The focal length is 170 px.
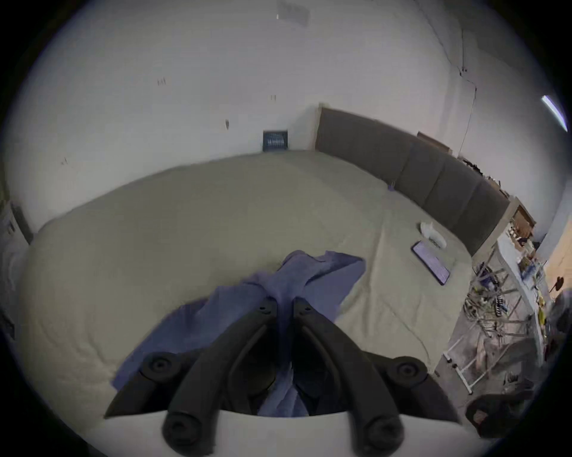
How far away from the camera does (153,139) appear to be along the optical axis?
1.887 feet

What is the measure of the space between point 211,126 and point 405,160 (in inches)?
36.93

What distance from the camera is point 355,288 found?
0.314 metres

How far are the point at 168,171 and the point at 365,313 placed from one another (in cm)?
89.7

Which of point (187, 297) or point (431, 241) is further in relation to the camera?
point (431, 241)

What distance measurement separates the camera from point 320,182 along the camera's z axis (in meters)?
0.630

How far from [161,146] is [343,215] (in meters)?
0.879

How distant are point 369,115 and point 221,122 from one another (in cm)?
131.1

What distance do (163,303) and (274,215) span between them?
1.114 ft

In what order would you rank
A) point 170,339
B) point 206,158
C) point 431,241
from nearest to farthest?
point 170,339 < point 431,241 < point 206,158

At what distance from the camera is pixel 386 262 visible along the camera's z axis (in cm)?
37.2

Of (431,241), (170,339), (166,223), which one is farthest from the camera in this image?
(431,241)

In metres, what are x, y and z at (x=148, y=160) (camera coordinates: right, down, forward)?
(-0.692, -0.344, 0.616)

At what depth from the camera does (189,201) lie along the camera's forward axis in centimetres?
46.8

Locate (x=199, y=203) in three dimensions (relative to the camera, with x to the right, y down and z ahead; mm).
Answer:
(-263, -80, 467)

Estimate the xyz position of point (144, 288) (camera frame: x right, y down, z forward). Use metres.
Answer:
(-0.279, 0.117, 0.242)

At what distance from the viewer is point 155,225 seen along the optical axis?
14.65 inches

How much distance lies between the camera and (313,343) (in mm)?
65

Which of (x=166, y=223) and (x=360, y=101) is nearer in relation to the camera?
(x=166, y=223)

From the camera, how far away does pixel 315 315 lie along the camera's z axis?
0.279ft

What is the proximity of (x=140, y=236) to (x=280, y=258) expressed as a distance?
37.4 cm

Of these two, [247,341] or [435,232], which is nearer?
[247,341]

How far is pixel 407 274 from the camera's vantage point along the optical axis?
0.352m
